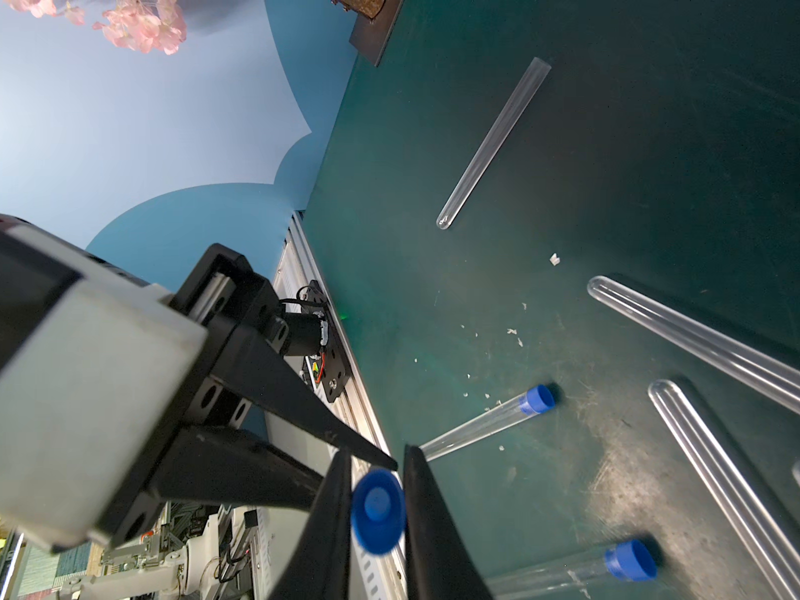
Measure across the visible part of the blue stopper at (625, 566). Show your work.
True size ≈ 2.3 cm
Edge pixels: (611, 573), (650, 554)
Size in pixels = √((650 - 611)² + (573 - 554)²) = 43 px
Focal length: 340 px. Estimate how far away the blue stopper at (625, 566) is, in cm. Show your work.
Depth = focal length × true size / size in pixels = 340 × 2.3 / 43 = 18.2 cm
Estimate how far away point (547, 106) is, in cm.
26.0
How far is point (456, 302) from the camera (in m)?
0.315
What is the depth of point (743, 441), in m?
0.157
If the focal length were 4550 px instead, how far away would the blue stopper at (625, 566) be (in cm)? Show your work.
Depth = focal length × true size / size in pixels = 4550 × 2.3 / 43 = 243.4 cm
